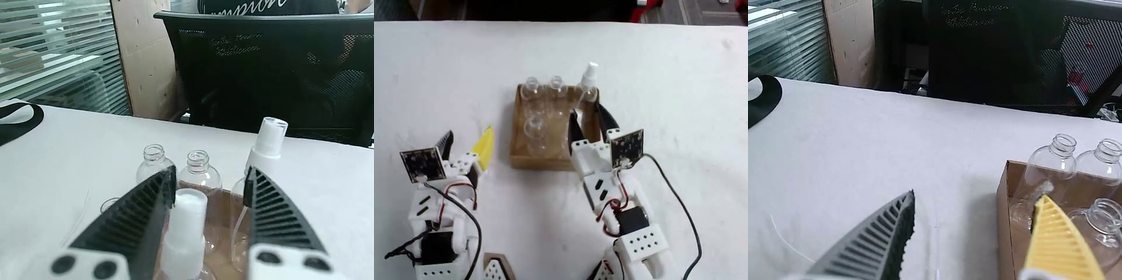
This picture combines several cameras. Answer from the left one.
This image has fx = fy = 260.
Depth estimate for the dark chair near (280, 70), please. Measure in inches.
Its depth is about 21.8 inches.
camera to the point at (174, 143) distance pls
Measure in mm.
I'd estimate 497 millimetres.
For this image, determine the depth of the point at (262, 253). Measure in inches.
About 3.0 inches.
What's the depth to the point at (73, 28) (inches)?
Roughly 42.7 inches from the viewpoint.
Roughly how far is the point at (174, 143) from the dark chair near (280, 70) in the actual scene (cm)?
Around 27.3 centimetres.
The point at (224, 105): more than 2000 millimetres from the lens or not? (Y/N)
N
